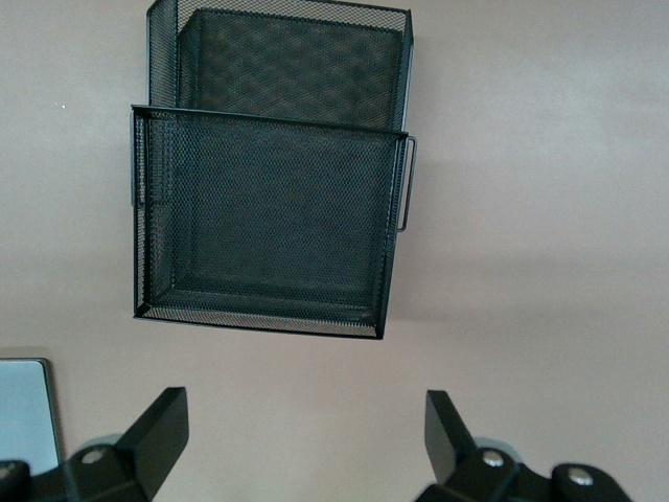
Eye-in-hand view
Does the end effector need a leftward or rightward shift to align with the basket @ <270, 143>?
left
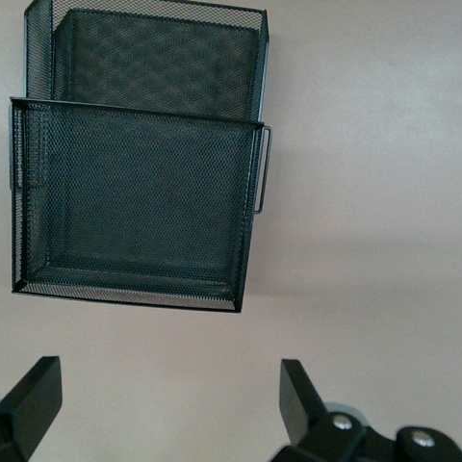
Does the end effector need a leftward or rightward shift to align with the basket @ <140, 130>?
left
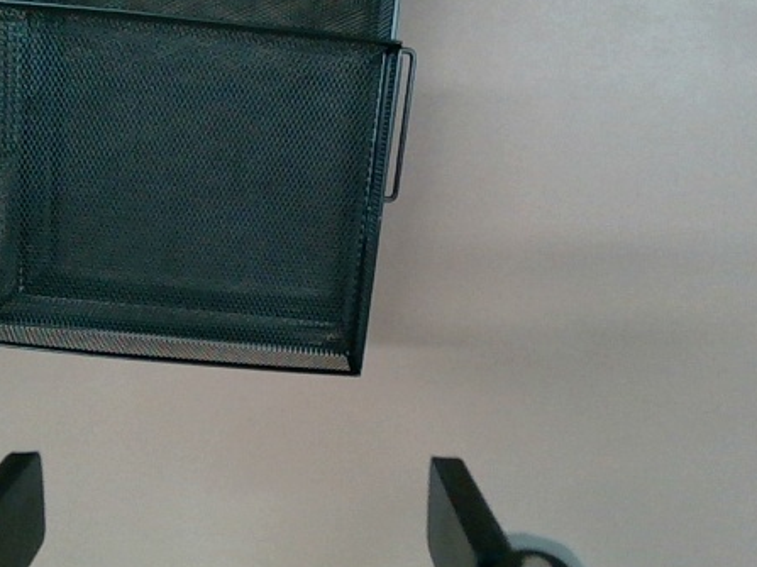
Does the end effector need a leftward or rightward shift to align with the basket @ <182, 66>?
left
